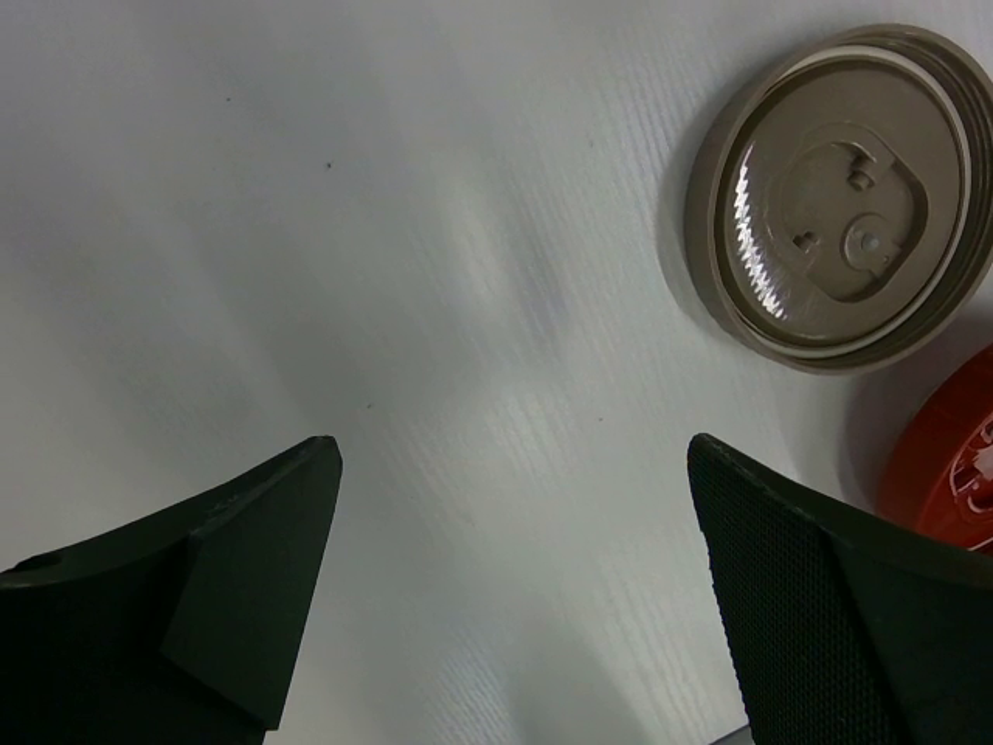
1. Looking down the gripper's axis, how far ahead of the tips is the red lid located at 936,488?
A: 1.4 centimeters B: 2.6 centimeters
B: 2.6 centimeters
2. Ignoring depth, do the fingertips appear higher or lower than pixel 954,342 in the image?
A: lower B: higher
A: lower
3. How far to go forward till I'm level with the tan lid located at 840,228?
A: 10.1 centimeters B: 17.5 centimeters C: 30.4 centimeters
A: 10.1 centimeters
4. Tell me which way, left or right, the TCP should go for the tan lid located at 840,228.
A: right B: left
A: right
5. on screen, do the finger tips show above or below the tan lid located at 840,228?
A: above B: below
B: below
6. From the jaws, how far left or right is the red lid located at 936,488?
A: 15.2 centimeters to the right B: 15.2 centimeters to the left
A: 15.2 centimeters to the right
